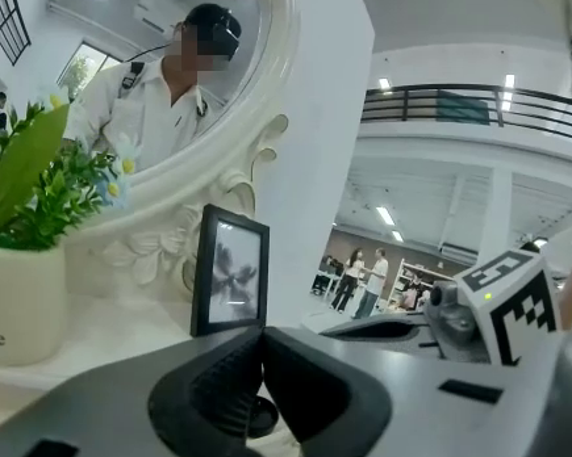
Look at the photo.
depth check: the spot at x=250, y=79 vs the spot at x=328, y=208, which is farther the spot at x=328, y=208
Which is the far one, the spot at x=383, y=155 or the spot at x=422, y=201? the spot at x=422, y=201
Depth estimate for the spot at x=229, y=219, please. approximately 25.1 cm
Tell me which of the spot at x=207, y=353 and the spot at x=410, y=109 sits nearer to the lens. the spot at x=207, y=353
Using depth, how far is the spot at x=207, y=353 from the spot at x=229, y=219? approximately 19.7 cm
